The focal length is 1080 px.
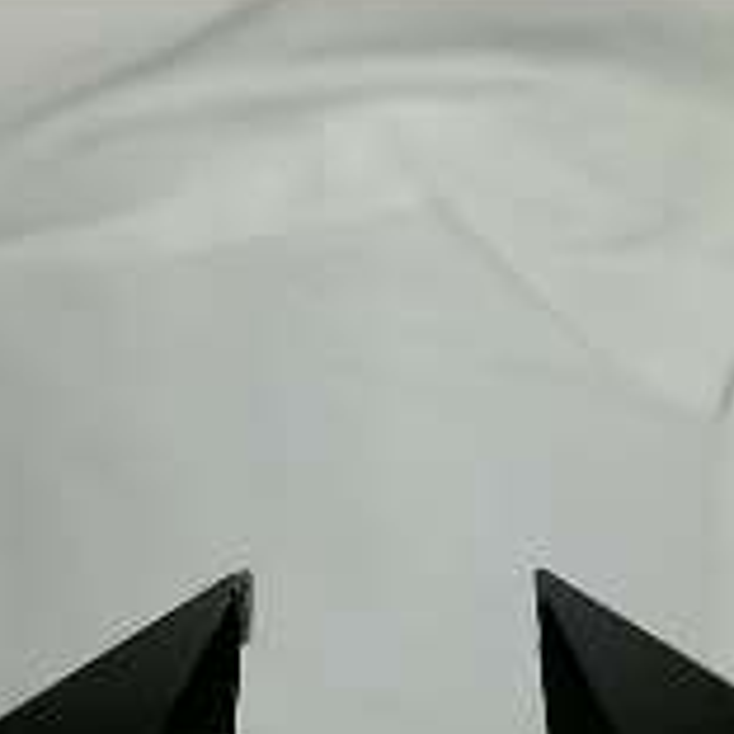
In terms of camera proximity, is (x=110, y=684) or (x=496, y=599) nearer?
(x=110, y=684)

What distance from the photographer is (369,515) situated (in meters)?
0.359

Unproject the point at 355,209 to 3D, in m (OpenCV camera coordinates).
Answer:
(-0.004, -0.051, 0.353)

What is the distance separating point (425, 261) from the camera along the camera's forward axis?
0.346 metres

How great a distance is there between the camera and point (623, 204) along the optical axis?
32.4cm

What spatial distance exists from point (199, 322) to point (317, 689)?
13.5cm

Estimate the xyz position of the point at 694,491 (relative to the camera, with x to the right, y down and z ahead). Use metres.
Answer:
(0.097, 0.037, 0.322)

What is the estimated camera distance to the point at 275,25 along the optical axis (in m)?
0.357

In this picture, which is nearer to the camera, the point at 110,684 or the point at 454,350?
the point at 110,684

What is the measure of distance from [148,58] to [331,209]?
0.084m

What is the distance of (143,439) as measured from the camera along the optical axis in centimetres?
38.7

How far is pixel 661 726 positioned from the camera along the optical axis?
110 millimetres

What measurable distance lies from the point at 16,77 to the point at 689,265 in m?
0.243

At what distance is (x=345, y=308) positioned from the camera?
0.356 m

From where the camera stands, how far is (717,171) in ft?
1.032

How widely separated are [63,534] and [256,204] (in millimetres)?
146

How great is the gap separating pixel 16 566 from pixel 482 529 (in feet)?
0.616

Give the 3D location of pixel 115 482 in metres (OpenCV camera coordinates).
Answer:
(-0.093, 0.042, 0.393)

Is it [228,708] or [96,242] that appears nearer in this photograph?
[228,708]

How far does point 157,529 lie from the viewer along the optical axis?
388 mm

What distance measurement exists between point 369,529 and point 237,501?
50 millimetres
